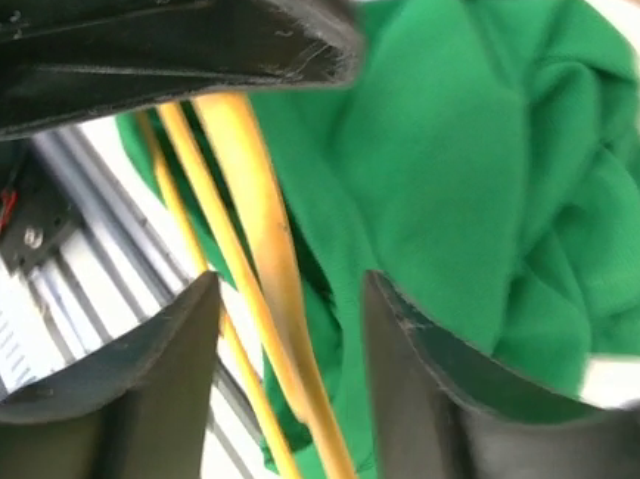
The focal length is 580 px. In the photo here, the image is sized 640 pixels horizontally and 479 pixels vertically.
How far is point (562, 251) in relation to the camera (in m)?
0.26

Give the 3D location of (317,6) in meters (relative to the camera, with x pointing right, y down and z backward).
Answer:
(0.000, -0.044, -0.107)

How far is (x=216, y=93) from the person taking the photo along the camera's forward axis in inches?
4.90

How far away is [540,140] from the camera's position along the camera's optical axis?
253 millimetres

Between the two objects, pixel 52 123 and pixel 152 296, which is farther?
pixel 152 296

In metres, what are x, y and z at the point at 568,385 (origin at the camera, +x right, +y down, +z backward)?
(0.107, 0.063, -0.255)

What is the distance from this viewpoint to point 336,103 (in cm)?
26.5

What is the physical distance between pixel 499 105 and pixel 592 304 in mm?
98

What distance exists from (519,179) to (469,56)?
5.7 cm

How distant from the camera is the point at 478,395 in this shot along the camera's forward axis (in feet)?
0.25

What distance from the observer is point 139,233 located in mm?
399

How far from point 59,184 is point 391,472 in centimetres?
39.8

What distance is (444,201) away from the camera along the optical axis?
0.801ft

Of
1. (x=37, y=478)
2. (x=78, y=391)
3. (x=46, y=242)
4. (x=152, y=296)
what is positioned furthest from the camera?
(x=46, y=242)

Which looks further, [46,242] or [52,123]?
[46,242]

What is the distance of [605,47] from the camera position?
253 millimetres

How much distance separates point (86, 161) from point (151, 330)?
37.5 cm

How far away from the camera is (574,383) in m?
0.26

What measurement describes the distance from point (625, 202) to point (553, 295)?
0.05 m

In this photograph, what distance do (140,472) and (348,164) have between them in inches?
7.91

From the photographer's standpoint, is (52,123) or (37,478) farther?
(52,123)

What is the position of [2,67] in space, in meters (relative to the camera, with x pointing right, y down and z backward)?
(-0.062, -0.033, -0.108)

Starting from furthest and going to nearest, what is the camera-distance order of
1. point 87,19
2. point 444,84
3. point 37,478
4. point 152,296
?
point 152,296 > point 444,84 > point 87,19 > point 37,478
